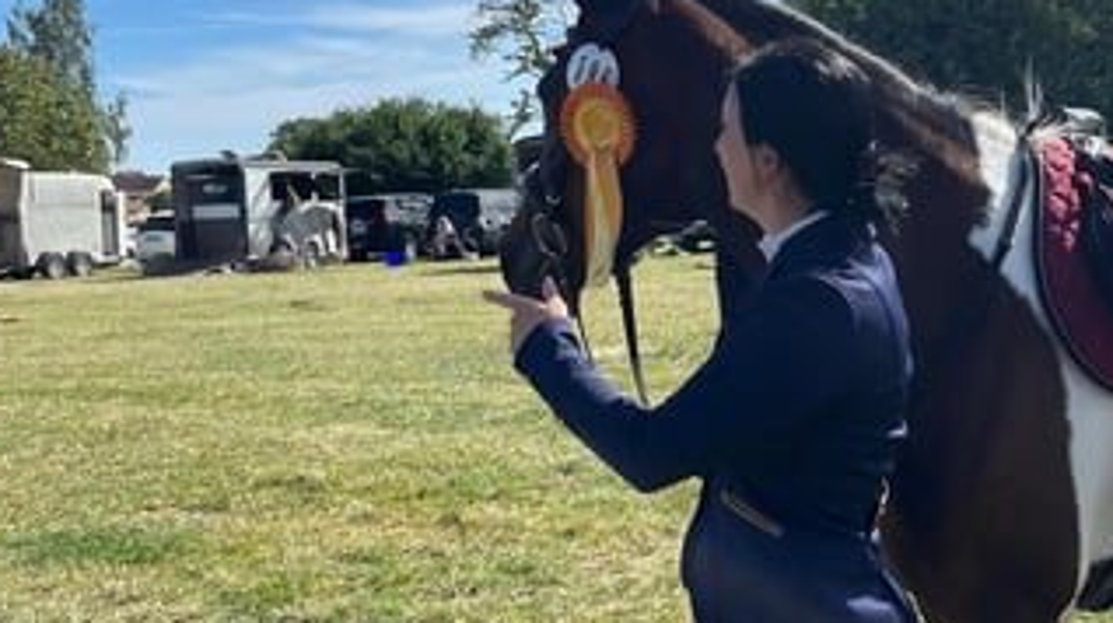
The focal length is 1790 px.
what length is the rosette ribbon
Roughly is fine. Write numbers in words.
one foot
Test: the rosette ribbon width greater than 0.2 feet? (yes/no)
yes
distance camera the navy show jacket
Roughly is fine. Write numbers in words.
seven feet
